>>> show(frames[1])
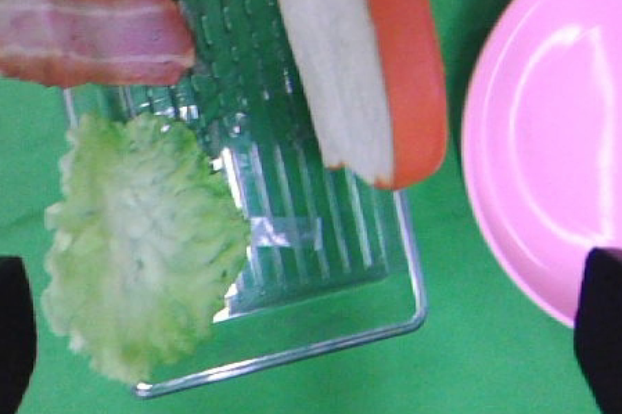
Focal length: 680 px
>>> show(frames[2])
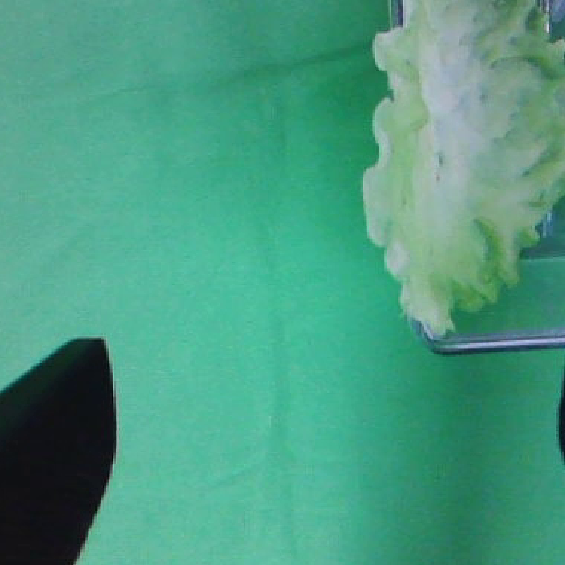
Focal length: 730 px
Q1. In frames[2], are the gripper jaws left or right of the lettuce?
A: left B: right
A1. A

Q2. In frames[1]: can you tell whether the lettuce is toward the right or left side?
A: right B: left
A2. B

